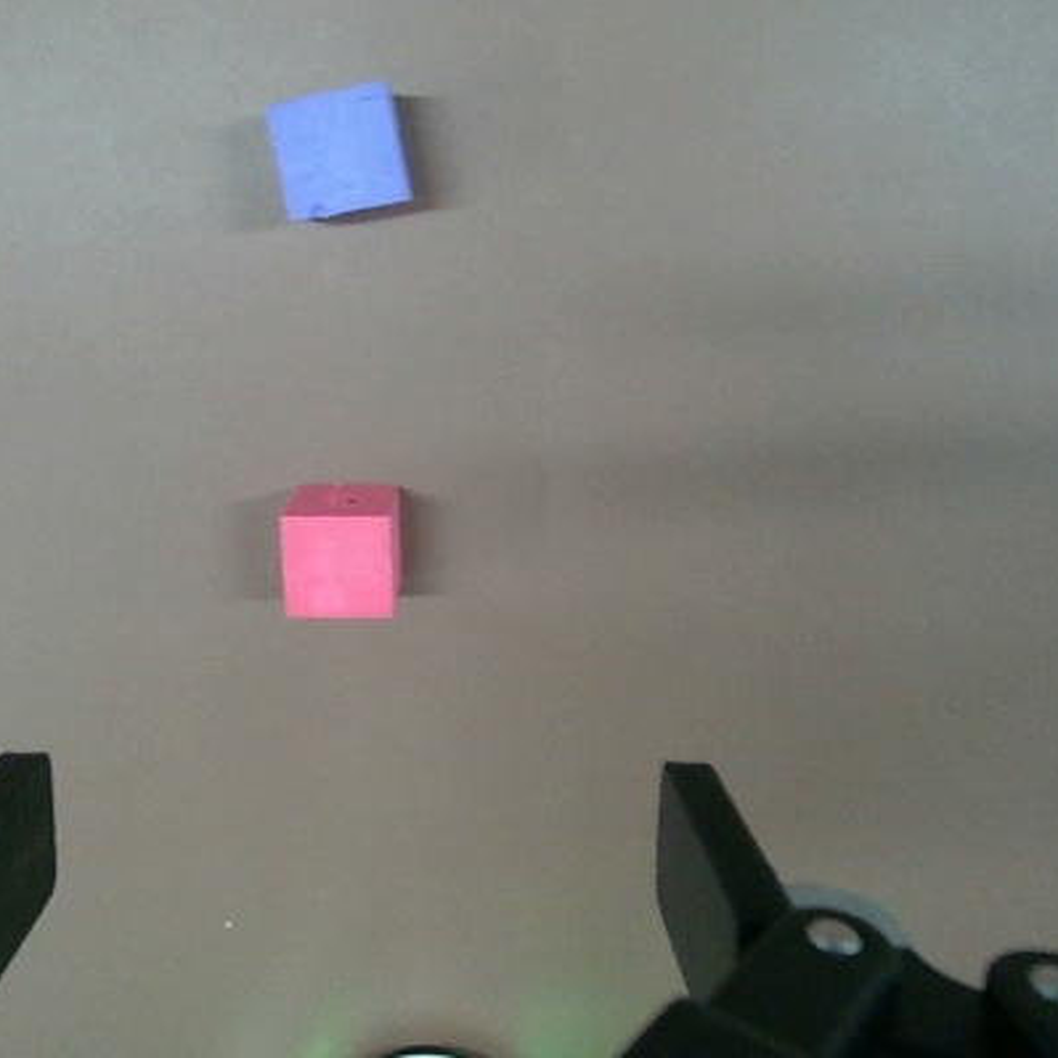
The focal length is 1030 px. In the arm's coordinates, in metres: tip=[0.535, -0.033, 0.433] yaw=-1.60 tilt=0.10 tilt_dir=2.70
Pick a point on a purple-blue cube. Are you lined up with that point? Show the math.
Purple-blue cube: pixel (340, 136)
Where the gripper would land: (434, 403)
Gap right in the image ≈ -0.042 m
Gap up in the image ≈ 0.145 m
Image right, in the arm's axes = (cos(yaw), sin(yaw)) = (cos(-1.60), sin(-1.60)) = (-0.029, -1.000)
Image up, in the arm's axes = (-sin(yaw), cos(yaw)) = (1.000, -0.029)
Move = gap right · image right + gap up · image up = -0.042 · (-0.029, -1.000) + 0.145 · (1.000, -0.029) = (0.146, 0.038) m
New position = tip + move = (0.535, -0.033) + (0.146, 0.038) = (0.681, 0.005) m
Distance to move = √(0.146² + 0.038²) = 0.151 m
Lined up (within 0.02 m)? 0.151 ≥ 0.02, so no
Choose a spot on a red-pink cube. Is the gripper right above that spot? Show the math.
Red-pink cube: pixel (340, 529)
Where the gripper would land: (434, 403)
Gap right in the image ≈ -0.050 m
Gap up in the image ≈ -0.059 m
Image right, in the arm's axes = (cos(yaw), sin(yaw)) = (cos(-1.60), sin(-1.60)) = (-0.029, -1.000)
Image up, in the arm's axes = (-sin(yaw), cos(yaw)) = (1.000, -0.029)
Move = gap right · image right + gap up · image up = -0.050 · (-0.029, -1.000) + (-0.059) · (1.000, -0.029) = (-0.058, 0.052) m
New position = tip + move = (0.535, -0.033) + (-0.058, 0.052) = (0.477, 0.019) m
Distance to move = √((-0.058)² + 0.052²) = 0.078 m
Lined up (within 0.02 m)? 0.078 ≥ 0.02, so no
